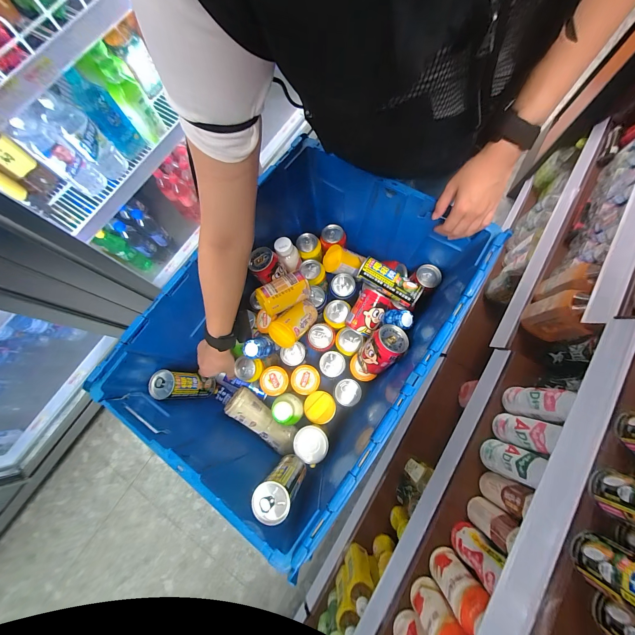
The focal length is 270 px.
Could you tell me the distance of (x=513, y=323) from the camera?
71.5 centimetres

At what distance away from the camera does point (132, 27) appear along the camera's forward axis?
725 mm

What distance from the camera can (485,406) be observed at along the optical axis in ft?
2.096

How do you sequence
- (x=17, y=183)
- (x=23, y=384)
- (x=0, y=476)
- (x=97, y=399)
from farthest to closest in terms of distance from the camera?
(x=23, y=384) → (x=0, y=476) → (x=17, y=183) → (x=97, y=399)

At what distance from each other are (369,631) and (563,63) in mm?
956

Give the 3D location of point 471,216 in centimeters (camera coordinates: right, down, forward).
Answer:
(24.1, -15.8, 42.1)

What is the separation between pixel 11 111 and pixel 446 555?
47.99 inches

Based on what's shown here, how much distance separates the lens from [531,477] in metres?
0.462

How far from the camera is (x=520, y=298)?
737mm

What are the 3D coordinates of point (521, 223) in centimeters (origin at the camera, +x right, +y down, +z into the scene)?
(77.0, -35.5, 101.5)

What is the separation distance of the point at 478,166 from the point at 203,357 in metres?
0.561

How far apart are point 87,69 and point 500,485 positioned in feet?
4.253

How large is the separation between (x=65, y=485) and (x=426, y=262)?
5.002 feet

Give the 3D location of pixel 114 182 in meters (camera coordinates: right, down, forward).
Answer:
(-0.593, -0.392, 0.785)

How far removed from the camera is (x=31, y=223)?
57.4cm

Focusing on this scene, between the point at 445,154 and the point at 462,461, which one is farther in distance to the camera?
the point at 462,461

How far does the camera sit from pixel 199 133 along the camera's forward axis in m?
0.233

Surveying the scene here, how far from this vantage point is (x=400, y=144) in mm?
405

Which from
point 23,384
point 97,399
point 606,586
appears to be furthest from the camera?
point 23,384

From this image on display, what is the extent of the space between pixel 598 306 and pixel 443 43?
484 millimetres

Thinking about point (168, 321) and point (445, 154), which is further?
point (168, 321)

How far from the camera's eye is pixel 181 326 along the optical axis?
518mm

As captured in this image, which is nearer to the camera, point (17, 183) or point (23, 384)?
point (17, 183)
